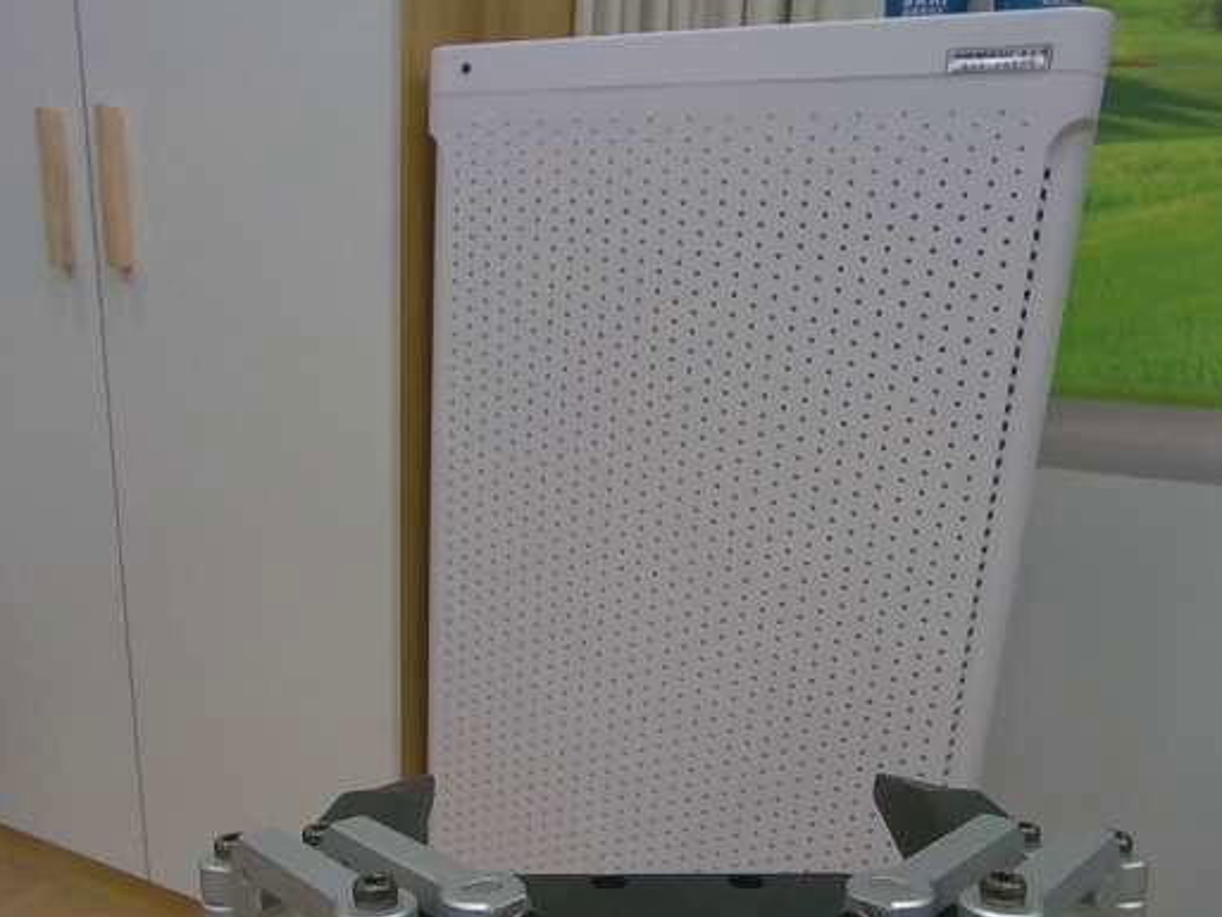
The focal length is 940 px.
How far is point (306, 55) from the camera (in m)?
0.872
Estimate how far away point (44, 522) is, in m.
1.170
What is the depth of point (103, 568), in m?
1.145
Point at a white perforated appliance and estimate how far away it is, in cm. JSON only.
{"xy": [756, 265], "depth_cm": 76.4}
